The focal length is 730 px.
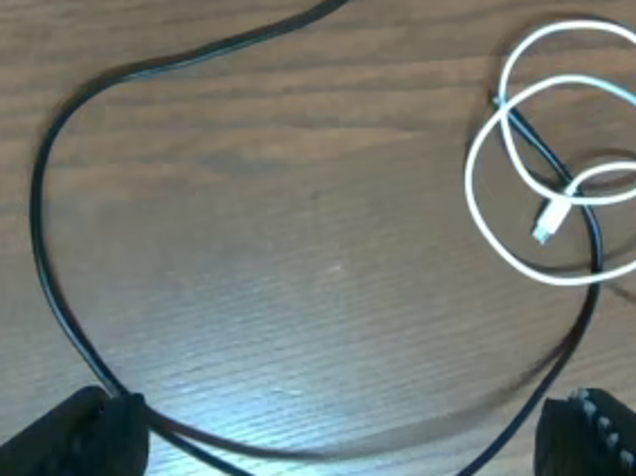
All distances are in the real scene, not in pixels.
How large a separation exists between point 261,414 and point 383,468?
65 mm

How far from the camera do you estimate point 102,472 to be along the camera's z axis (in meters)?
0.098

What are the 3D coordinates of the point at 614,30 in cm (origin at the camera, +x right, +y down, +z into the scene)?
(15.5, -10.8, 36.7)

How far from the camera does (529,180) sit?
0.357 metres

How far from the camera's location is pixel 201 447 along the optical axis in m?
0.343

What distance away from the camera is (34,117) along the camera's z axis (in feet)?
1.059

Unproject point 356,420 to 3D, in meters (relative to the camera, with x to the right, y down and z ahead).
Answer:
(0.019, 0.086, 0.355)

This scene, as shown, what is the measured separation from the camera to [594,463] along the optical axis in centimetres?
8.8

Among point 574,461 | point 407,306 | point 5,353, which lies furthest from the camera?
point 407,306

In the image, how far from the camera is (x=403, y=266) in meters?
0.355

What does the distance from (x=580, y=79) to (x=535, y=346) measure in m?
0.138

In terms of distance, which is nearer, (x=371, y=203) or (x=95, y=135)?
(x=95, y=135)

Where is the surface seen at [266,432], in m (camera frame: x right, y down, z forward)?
(-0.023, 0.089, 0.348)

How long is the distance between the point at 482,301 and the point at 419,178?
0.069 metres

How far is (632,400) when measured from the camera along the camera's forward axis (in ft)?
1.246

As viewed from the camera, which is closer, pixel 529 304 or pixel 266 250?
pixel 266 250

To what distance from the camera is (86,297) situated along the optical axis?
1.085 feet

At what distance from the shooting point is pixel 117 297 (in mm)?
333

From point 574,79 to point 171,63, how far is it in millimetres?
202

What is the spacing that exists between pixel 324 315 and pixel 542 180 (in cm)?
13.0

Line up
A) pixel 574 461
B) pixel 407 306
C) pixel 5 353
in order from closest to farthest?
pixel 574 461
pixel 5 353
pixel 407 306

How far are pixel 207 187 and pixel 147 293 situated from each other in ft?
0.179

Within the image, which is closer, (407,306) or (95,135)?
(95,135)
